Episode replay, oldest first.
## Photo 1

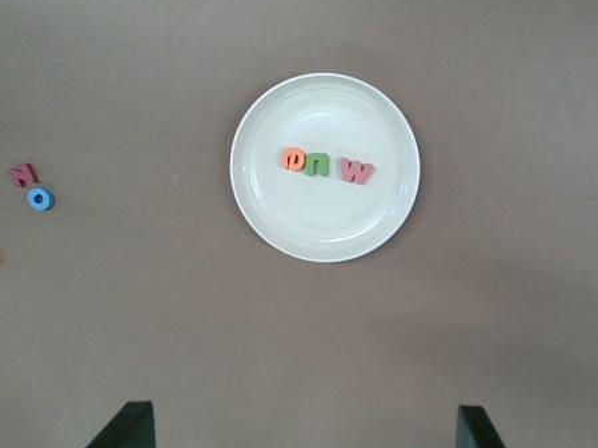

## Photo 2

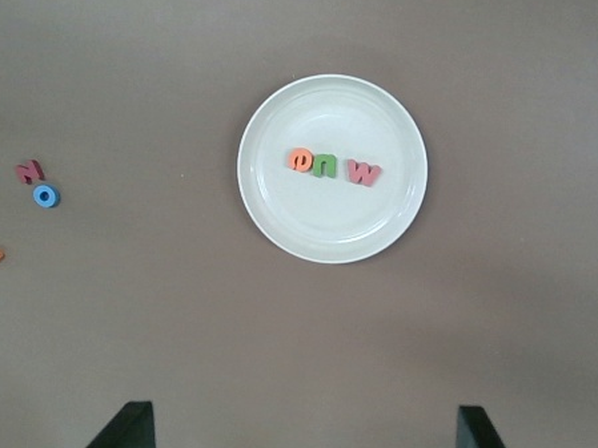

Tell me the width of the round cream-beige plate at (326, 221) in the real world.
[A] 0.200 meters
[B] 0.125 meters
A
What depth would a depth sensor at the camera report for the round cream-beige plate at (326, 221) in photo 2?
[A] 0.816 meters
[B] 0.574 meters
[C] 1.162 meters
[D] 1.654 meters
B
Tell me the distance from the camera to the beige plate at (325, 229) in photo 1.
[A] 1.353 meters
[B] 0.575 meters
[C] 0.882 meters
B
